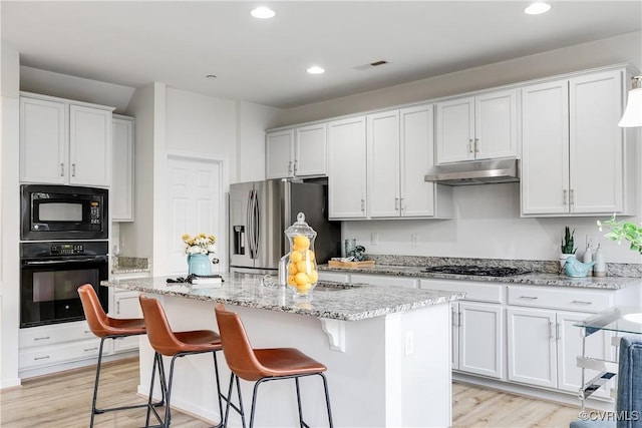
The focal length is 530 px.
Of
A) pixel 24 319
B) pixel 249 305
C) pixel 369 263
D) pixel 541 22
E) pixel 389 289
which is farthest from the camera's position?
pixel 369 263

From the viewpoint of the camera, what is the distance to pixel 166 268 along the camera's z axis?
524 centimetres

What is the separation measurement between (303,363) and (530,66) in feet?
10.9

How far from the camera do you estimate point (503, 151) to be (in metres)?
4.18

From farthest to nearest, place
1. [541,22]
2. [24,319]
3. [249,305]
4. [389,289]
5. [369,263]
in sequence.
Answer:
[369,263], [24,319], [541,22], [389,289], [249,305]

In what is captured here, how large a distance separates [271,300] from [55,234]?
9.26 feet

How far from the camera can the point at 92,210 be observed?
189 inches

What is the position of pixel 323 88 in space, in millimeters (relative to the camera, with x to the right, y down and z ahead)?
(26, -1284, 5383)

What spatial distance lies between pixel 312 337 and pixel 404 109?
2.75m

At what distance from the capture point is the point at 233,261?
221 inches

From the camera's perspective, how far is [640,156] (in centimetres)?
378

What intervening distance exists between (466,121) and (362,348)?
259cm

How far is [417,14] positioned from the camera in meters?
3.48

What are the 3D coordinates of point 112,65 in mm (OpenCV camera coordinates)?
(-1823, -1300, 4602)

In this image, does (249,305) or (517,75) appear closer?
(249,305)

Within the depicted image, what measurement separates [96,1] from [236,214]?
271 centimetres

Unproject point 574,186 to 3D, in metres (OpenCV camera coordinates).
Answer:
(1.85, -0.20, 3.83)

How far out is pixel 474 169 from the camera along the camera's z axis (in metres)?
4.26

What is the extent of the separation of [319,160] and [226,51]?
5.38ft

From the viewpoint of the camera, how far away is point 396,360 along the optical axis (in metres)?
2.44

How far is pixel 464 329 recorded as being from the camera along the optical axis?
4.11 metres

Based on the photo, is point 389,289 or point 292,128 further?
point 292,128

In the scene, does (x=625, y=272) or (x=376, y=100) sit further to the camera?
(x=376, y=100)
